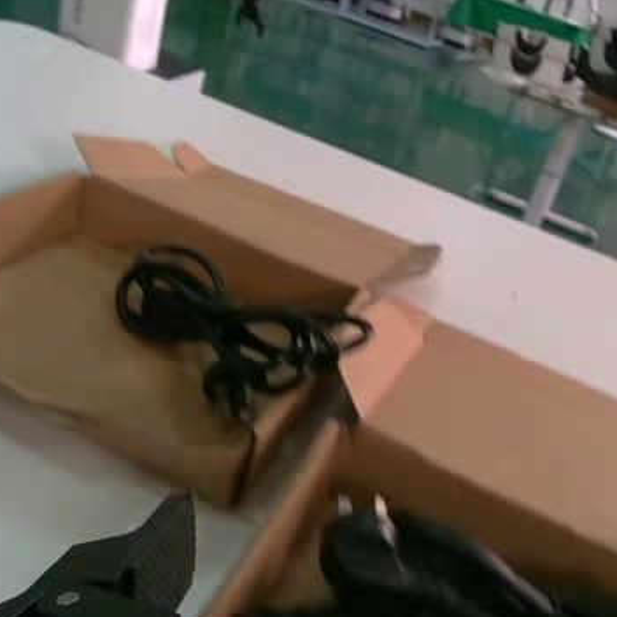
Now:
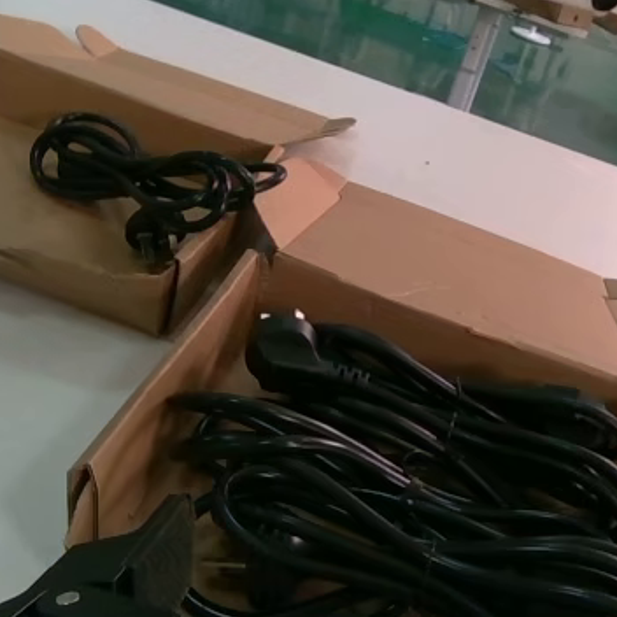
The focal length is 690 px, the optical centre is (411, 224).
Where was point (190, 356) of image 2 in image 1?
[262, 560]
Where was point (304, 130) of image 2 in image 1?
[387, 257]
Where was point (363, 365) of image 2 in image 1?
[449, 574]
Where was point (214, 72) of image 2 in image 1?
[302, 190]
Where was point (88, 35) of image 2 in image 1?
[183, 153]
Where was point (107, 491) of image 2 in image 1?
out of view
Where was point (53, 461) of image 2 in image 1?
out of view
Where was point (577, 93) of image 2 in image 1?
out of view
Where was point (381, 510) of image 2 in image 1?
out of view
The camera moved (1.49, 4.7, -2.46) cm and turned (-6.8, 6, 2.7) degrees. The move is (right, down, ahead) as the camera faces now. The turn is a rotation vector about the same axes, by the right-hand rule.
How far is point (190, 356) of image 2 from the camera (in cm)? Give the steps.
In image 1: (262, 560)
Lens distortion: small
Without the rotation = (262, 560) rotated by (6.8, -6, -2.7) degrees = (208, 479)
Shift in y = 479 - 356 = 123 px
Pixels from centre = 479 - 224 = 255 px
Depth = (focal length × move down - pixels from centre × move ahead) / shift = (690 × 4.7 - 255 × (-2.46)) / 123 = (3243 - (-627.3)) / 123 = 3870.3 / 123 = 31.5 cm
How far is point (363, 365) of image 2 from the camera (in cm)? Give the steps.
In image 1: (449, 574)
Lens distortion: small
Without the rotation = (449, 574) rotated by (6.8, -6, -2.7) degrees = (390, 476)
Shift in y = 476 - 365 = 111 px
Pixels from centre = 476 - 224 = 252 px
Depth = (focal length × move down - pixels from centre × move ahead) / shift = (690 × 4.7 - 252 × (-2.46)) / 111 = (3243 - (-619.92)) / 111 = 3862.92 / 111 = 34.8 cm
